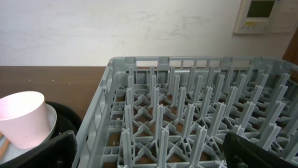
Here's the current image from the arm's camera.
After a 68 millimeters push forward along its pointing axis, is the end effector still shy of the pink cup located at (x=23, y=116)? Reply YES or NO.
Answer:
YES
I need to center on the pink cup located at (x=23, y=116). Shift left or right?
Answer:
Left
